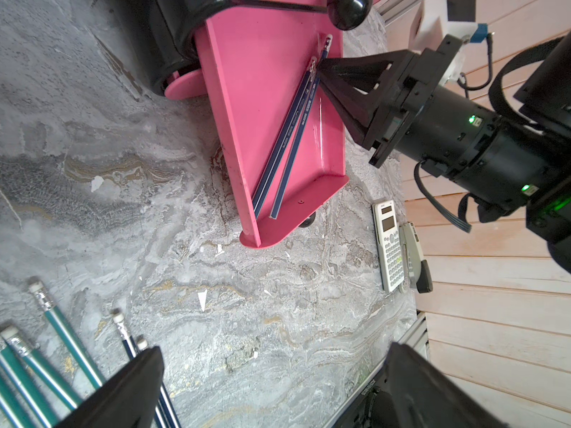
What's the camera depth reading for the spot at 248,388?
25.8 centimetres.

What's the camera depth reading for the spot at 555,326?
49.2 centimetres.

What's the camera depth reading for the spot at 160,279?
20.5 centimetres.

